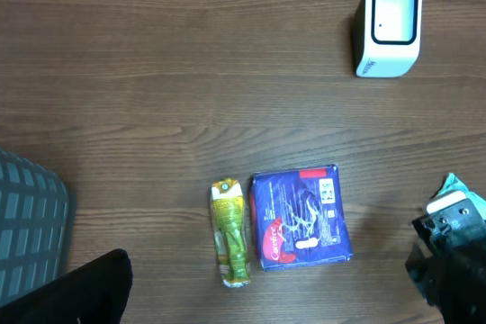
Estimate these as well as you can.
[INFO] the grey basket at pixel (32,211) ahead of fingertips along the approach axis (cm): 18.7
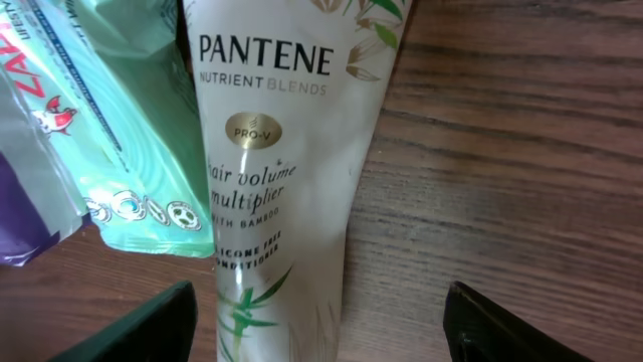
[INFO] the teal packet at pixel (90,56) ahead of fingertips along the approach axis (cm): 2.1
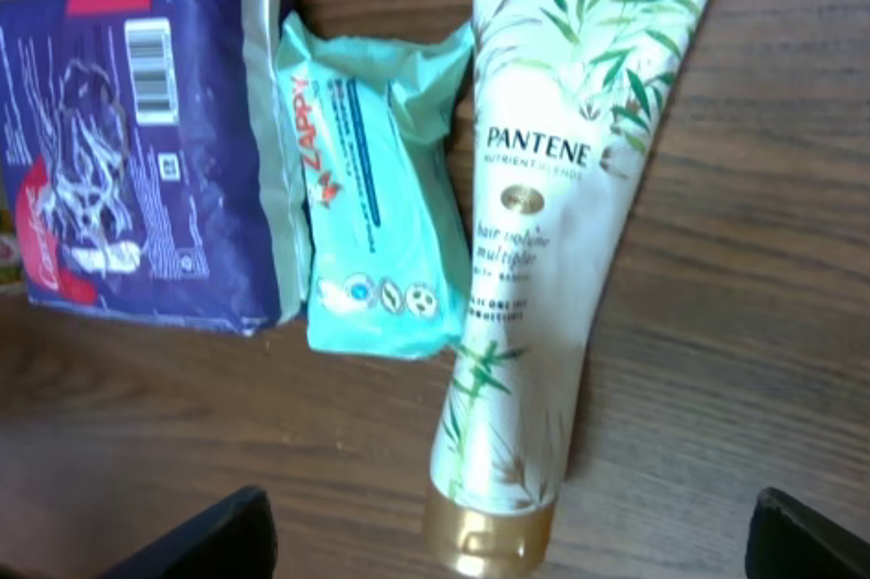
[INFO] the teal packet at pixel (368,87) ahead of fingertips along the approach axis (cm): 13.3
